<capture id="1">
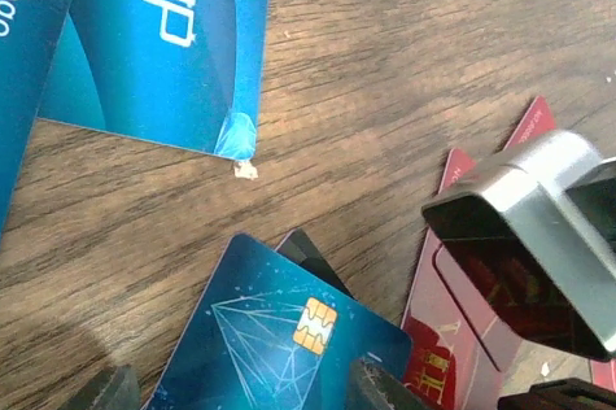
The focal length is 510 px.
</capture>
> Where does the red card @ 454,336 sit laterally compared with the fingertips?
0.064 metres right, more or less.
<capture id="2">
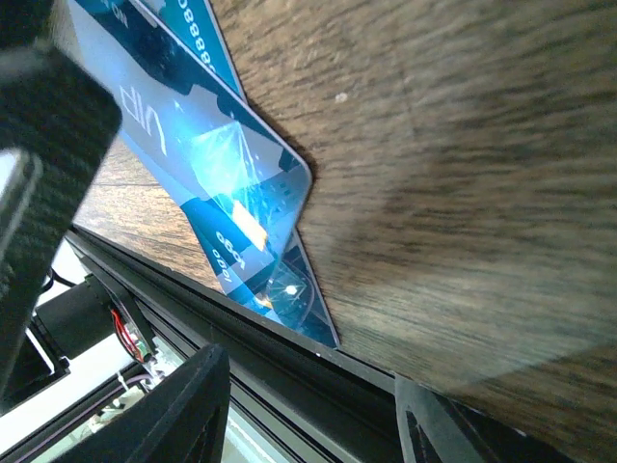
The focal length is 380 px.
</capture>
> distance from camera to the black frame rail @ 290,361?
The camera is 0.151 metres from the black frame rail @ 290,361.
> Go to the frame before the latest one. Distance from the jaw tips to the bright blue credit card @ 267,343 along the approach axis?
That'd be 0.017 metres.
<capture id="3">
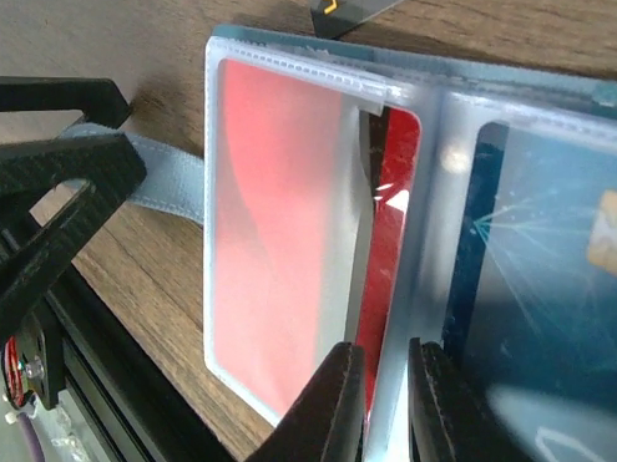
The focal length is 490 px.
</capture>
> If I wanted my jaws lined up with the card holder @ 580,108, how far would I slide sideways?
Just about 0.027 metres right.
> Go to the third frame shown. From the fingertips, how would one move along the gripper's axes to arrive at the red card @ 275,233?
The fingertips need to go 0.024 metres left, 0.019 metres up and 0.020 metres forward.
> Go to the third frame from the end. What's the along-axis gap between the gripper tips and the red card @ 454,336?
Roughly 0.051 metres ahead of the tips.
